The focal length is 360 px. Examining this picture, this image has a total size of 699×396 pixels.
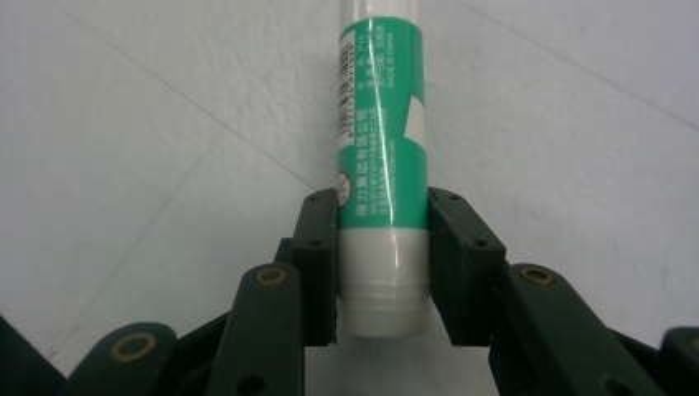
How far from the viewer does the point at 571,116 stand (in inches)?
5.05

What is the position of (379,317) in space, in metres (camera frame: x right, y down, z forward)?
(0.007, 0.028, 0.082)

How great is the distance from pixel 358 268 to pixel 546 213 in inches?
3.05

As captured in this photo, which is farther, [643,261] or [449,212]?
[643,261]

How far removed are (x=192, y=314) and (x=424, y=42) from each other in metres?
0.136

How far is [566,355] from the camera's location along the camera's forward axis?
0.161 feet

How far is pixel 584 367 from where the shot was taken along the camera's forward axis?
47 millimetres

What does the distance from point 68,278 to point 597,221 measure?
19.8 centimetres

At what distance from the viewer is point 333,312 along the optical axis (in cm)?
7.6

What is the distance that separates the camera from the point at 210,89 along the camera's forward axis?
0.146 meters

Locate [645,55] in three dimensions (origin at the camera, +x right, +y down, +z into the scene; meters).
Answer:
(0.108, -0.052, 0.130)

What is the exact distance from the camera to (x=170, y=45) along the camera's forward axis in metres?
0.151

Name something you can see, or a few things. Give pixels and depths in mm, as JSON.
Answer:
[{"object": "green-and-white glue stick", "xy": [383, 165], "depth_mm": 85}]

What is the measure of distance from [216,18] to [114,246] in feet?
0.334

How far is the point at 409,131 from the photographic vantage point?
8.8 centimetres

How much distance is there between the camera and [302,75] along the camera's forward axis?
142mm

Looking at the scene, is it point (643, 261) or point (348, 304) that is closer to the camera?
point (348, 304)

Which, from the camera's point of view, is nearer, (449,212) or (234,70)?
(449,212)
